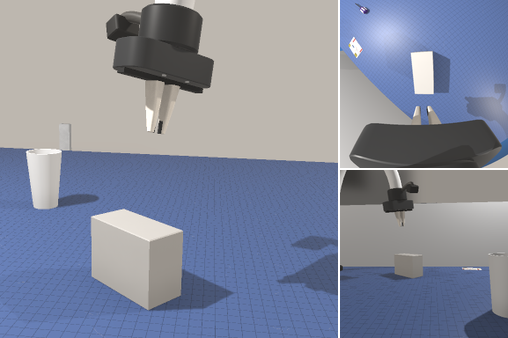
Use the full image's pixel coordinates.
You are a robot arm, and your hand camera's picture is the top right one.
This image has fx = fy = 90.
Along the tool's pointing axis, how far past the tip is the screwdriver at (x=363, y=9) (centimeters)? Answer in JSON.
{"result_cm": 20.0}
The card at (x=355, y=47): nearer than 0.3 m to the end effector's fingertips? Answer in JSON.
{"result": false}
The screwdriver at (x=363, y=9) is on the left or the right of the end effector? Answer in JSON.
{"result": "left"}
